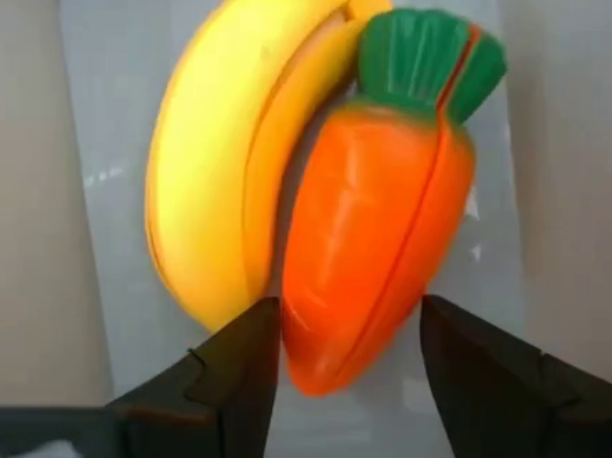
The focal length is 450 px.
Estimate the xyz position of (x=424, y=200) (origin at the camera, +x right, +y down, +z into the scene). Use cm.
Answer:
(2.6, -0.6, 9.8)

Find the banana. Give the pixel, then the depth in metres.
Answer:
(224, 167), 0.108 metres

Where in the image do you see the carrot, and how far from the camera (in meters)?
(372, 250), 0.100 meters

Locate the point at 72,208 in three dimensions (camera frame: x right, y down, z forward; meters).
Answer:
(-0.070, -0.006, 0.133)

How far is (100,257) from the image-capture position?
14.0 cm

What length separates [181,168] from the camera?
10.8 centimetres

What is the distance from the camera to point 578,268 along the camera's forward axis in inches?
5.38

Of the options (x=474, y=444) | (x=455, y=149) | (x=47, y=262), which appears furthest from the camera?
(x=47, y=262)

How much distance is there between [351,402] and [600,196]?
0.328 feet

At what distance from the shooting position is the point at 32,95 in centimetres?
12.3

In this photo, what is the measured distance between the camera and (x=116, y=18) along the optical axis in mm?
136

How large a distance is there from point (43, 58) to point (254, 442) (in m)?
0.12

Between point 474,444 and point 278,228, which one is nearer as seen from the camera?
point 474,444

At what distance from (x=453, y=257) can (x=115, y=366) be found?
112 millimetres

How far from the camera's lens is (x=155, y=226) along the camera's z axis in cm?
11.1

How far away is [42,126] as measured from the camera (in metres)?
0.12

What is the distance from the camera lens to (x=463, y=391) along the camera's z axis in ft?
0.26

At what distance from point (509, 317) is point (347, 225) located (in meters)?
0.07

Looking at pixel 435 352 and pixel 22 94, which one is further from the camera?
pixel 22 94
